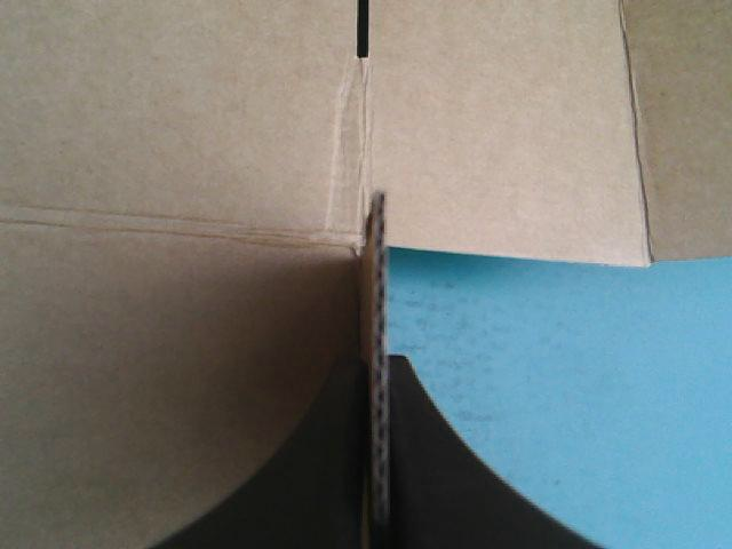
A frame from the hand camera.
Taking depth into account, the spot at pixel 121,178 and the spot at pixel 100,281 are 0.032 m apart.
The estimated depth of the spot at pixel 96,396 from the camera is 0.164 m.
The estimated depth of the spot at pixel 30,484 from the camera is 0.156 m.
The spot at pixel 153,309 has a depth from the camera of 0.172 m.
From the look of it, the spot at pixel 100,281 is 0.168 m from the camera.
